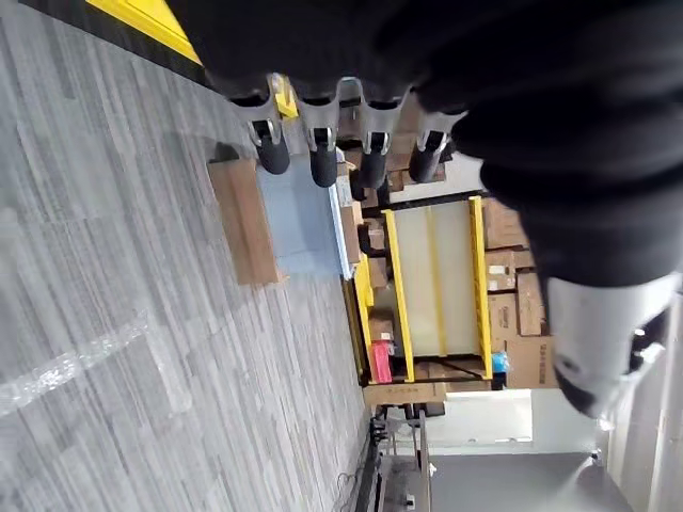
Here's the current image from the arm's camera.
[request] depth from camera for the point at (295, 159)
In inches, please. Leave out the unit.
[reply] 49.1
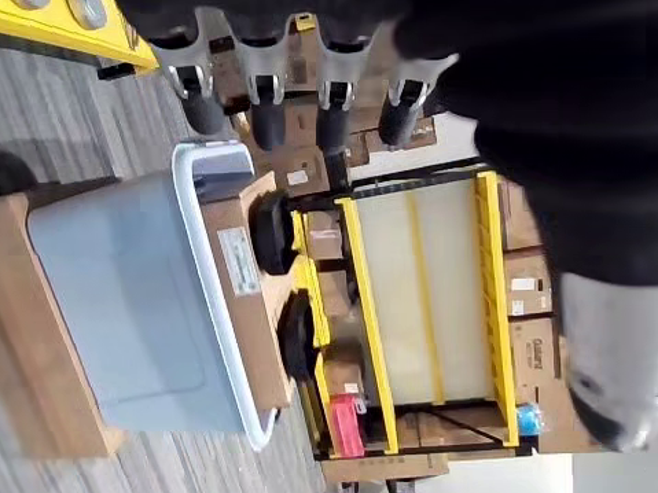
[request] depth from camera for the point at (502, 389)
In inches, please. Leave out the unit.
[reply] 97.6
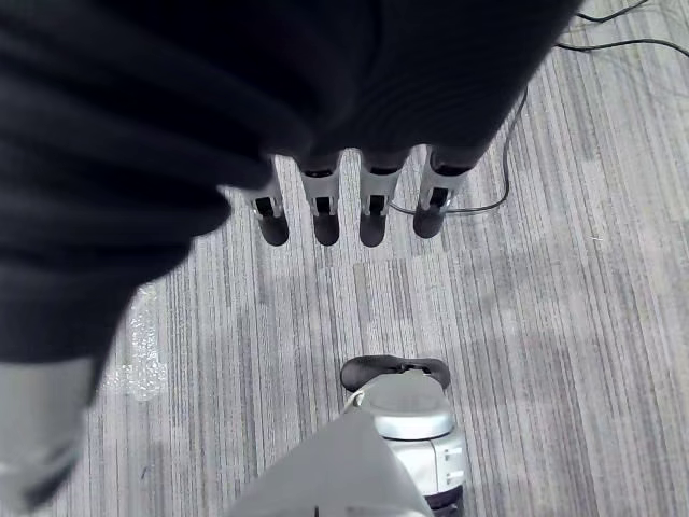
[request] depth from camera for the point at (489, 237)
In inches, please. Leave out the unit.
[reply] 24.2
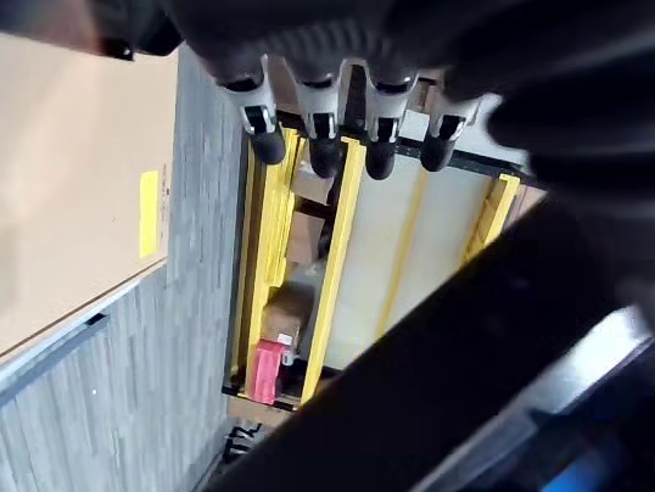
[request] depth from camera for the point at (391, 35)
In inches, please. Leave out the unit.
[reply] 3.3
